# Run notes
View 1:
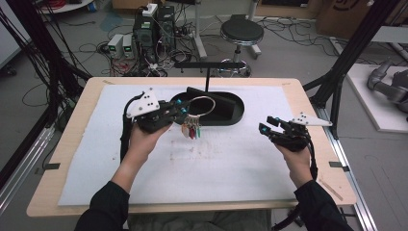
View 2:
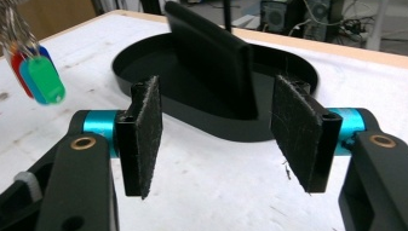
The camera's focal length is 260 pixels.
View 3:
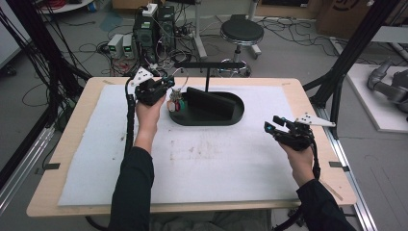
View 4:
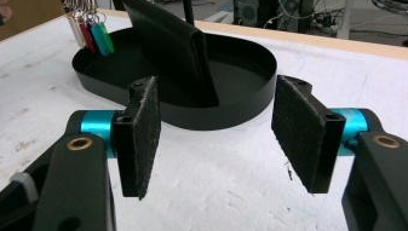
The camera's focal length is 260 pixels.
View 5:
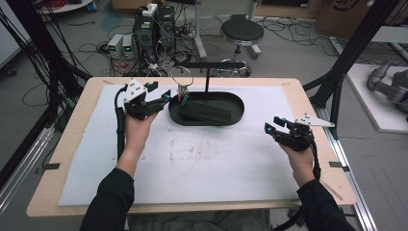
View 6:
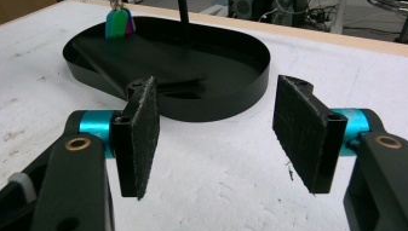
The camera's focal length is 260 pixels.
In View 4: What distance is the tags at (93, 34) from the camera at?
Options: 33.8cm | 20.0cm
33.8cm
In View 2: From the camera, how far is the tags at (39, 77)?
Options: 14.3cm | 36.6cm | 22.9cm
22.9cm
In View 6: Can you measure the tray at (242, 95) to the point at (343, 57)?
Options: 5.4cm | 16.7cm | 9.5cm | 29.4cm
16.7cm
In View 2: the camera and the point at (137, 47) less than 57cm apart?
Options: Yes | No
Yes
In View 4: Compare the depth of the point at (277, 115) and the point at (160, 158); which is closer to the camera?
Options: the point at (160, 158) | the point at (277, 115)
the point at (277, 115)
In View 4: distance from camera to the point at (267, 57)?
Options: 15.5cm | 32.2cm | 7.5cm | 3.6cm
32.2cm
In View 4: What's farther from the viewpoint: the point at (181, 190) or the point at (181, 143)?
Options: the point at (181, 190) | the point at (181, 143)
the point at (181, 143)
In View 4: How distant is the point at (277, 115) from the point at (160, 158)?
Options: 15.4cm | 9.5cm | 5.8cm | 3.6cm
15.4cm
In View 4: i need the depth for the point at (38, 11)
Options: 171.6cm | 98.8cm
171.6cm
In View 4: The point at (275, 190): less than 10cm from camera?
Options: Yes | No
No
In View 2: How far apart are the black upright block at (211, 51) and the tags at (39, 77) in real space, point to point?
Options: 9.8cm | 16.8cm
16.8cm
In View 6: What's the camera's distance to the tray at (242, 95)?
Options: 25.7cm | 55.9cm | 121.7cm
25.7cm
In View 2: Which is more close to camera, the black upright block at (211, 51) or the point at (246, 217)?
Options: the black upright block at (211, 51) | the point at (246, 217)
the point at (246, 217)
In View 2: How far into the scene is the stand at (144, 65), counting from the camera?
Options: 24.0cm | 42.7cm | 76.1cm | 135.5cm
42.7cm
